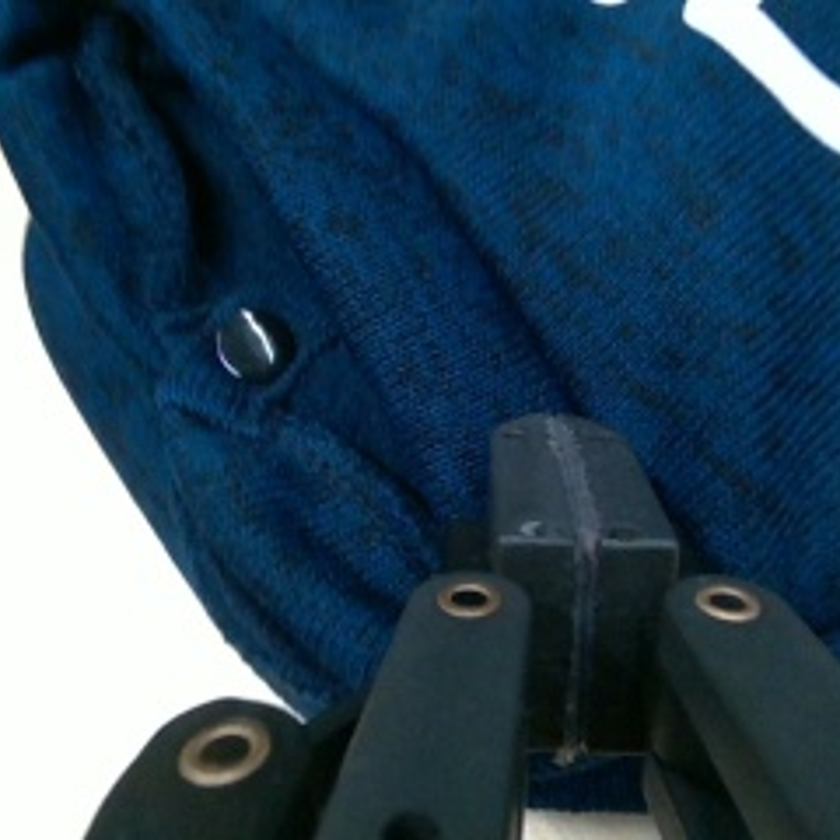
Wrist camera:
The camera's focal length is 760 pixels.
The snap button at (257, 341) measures 1.3 cm across.
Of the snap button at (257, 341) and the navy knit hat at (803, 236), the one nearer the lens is the navy knit hat.
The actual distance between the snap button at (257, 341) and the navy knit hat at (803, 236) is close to 9.6 cm.
